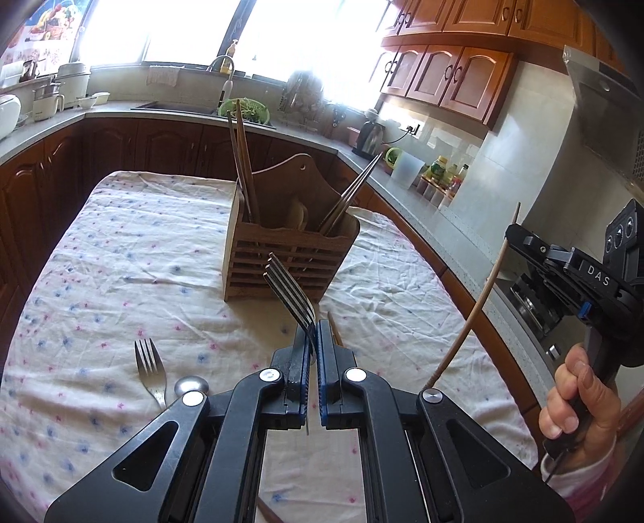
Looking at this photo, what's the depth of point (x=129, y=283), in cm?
~25.9 centimetres.
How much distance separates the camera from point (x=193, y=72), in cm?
~113.0 centimetres.
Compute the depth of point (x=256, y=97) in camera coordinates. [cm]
~137.9 centimetres.
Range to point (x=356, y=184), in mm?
~317 millimetres.
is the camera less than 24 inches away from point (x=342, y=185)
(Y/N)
N.
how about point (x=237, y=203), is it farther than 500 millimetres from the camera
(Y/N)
N.
